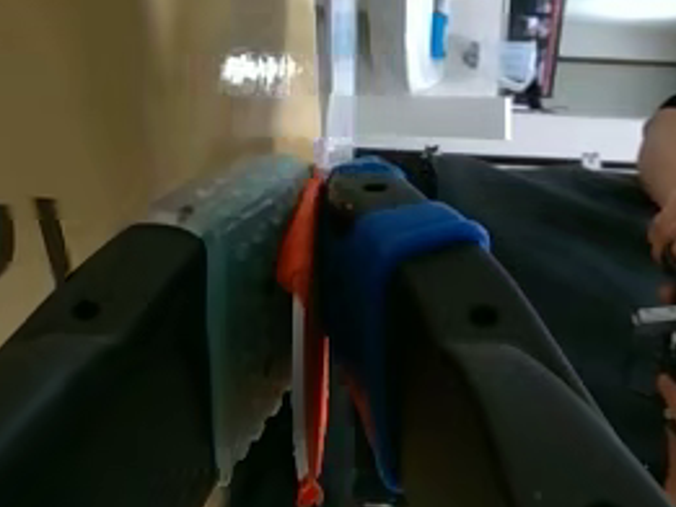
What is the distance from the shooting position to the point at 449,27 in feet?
8.223

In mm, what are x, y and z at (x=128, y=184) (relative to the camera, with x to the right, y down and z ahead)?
(-26, -9, 129)

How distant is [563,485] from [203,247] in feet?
0.144

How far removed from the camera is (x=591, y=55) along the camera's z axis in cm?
287.3

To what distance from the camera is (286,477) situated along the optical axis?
6.84 inches

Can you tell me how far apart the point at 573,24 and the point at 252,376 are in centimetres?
295.0

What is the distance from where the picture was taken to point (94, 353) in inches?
3.20

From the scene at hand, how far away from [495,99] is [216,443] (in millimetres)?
2230

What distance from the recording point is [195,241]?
0.098 m

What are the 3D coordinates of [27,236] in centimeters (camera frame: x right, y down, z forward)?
(-4.1, -0.2, 13.8)

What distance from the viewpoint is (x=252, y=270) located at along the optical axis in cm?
11.0

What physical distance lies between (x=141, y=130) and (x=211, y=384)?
3.7cm

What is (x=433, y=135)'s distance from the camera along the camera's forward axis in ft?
7.495

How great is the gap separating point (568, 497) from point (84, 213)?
0.278 ft

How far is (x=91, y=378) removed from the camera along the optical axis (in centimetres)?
8.0

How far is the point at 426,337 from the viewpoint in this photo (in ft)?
0.299

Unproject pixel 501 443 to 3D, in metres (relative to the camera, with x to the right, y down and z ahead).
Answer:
(0.012, 0.014, 0.073)

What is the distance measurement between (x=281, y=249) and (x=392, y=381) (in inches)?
0.84
